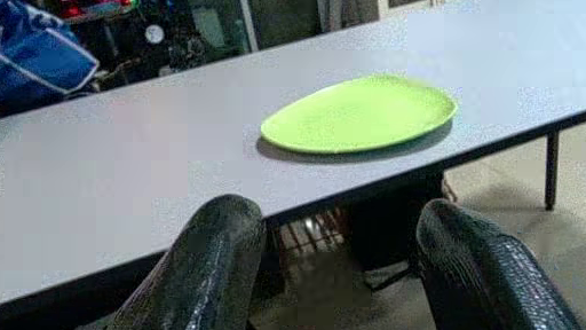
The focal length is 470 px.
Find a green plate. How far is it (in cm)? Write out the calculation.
Position in the image: (361, 112)
Opposite edges: (262, 138), (451, 96)
Apparent size = √((451 - 262)² + (138 - 96)²) = 194 px
Real size ≈ 20.8 cm
Depth = focal length × real size / apparent size = 470 × 20.8 / 194 = 50.4 cm
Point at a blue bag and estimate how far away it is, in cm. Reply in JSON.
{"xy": [16, 59], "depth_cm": 98.1}
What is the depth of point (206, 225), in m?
0.081
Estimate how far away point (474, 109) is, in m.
0.489
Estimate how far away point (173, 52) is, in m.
1.246
